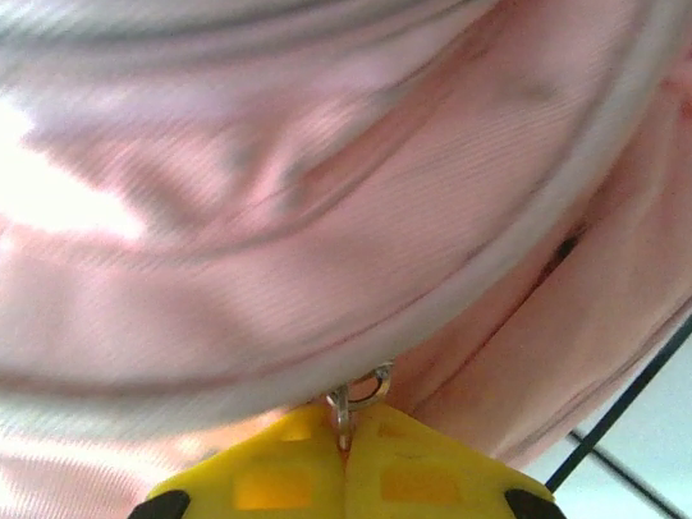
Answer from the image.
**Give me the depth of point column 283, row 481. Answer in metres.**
I'd say 0.070 m.

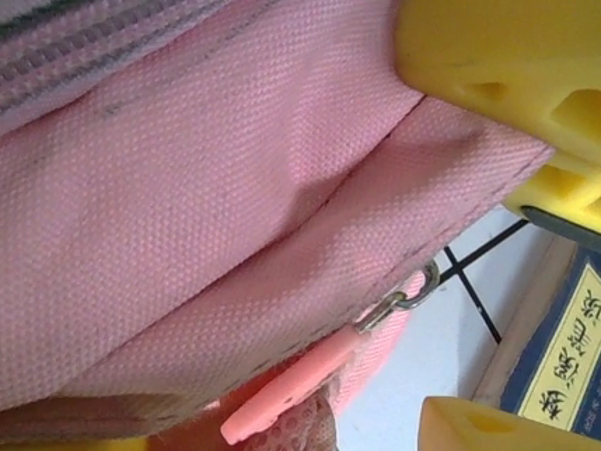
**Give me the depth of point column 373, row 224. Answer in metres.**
I'd say 0.077 m.

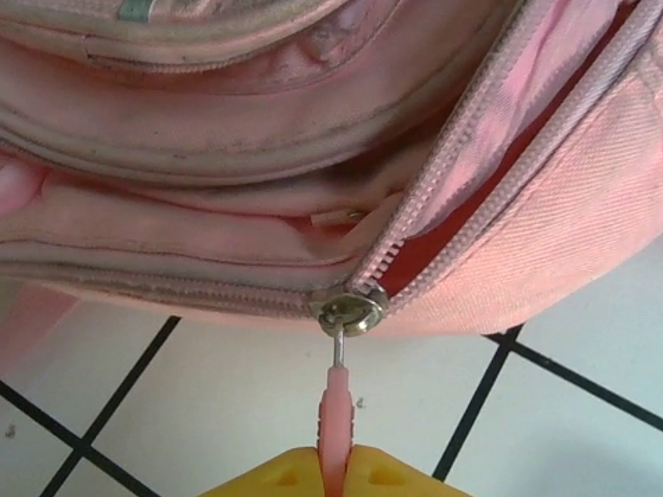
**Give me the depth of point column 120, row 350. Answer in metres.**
I'd say 0.184 m.

